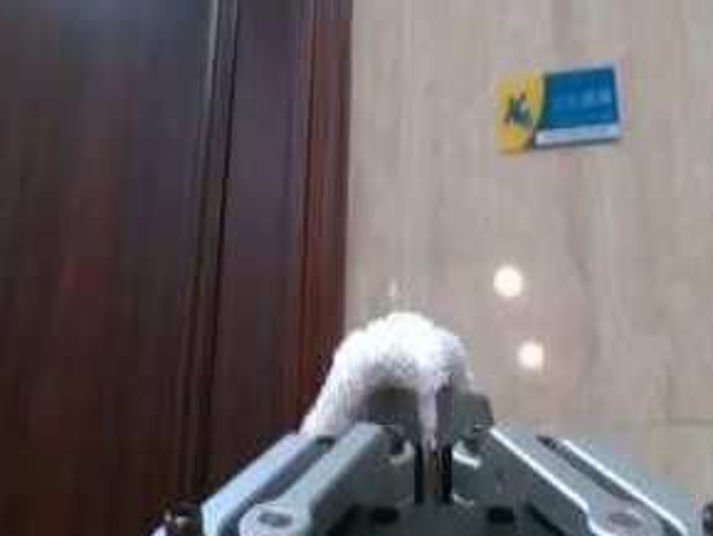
Query: Tell me the distance from the viewpoint to the point at <622, 364>.
Result: Close to 28.0 inches.
Query: Tell me the distance from the viewpoint to the point at <556, 305>.
Result: Close to 29.1 inches.
Query: Tell me the distance from the viewpoint to the point at <272, 206>.
Result: Close to 37.2 inches.
Query: Tell me the distance from the viewpoint to the point at <250, 334>.
Result: Close to 36.1 inches.
Query: Tell me the distance from the viewpoint to the point at <38, 275>.
Result: Close to 39.5 inches.
Query: Tell me the distance from the viewpoint to the point at <206, 243>.
Result: Close to 37.7 inches.
Query: Tell me the distance between the camera and the point at <62, 67>.
Result: I'd estimate 42.2 inches.
